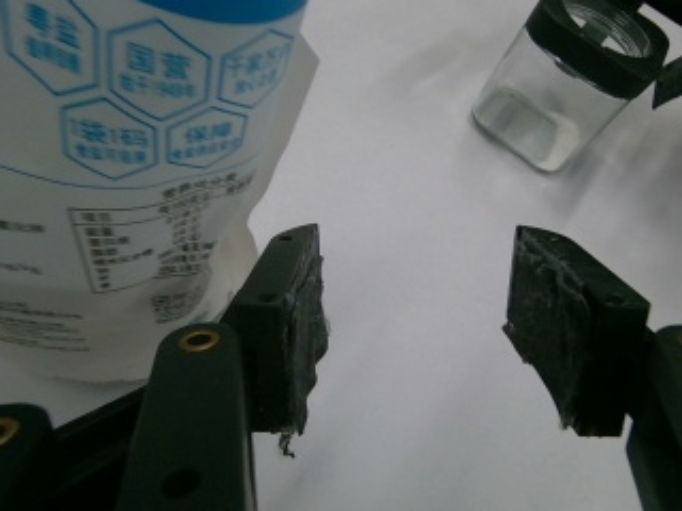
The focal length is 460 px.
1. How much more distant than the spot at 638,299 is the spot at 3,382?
Something like 8.8 centimeters.
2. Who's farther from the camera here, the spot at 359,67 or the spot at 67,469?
The spot at 359,67 is deeper.
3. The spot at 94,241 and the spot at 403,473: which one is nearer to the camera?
The spot at 94,241 is closer.
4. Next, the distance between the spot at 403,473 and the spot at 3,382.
Roughly 14.2 centimeters.
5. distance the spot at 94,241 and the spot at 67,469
approx 4.6 centimeters
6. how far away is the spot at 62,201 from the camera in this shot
8.6 centimeters.
